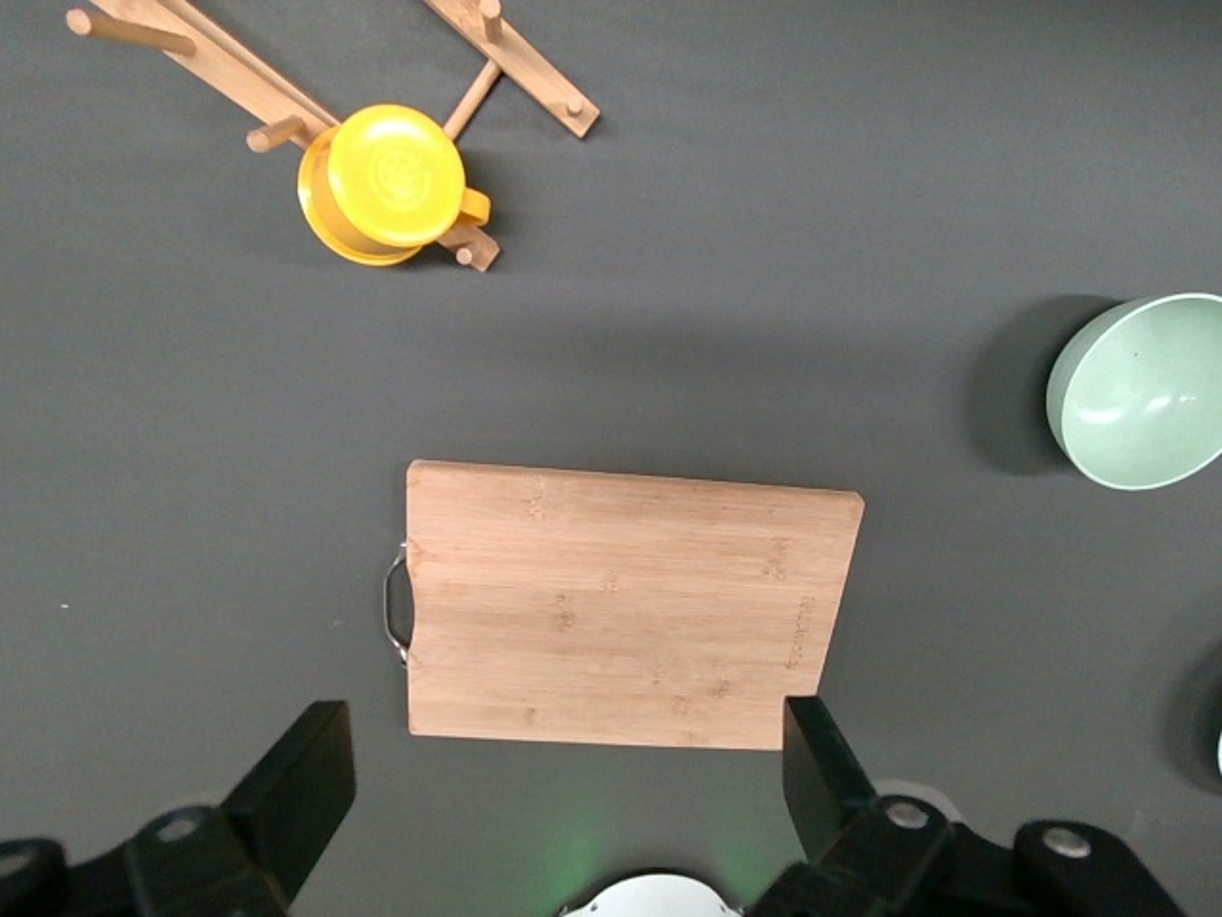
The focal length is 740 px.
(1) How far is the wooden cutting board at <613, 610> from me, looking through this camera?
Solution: Roughly 56.6 cm from the viewpoint.
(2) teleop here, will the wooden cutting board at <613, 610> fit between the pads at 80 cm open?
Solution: yes
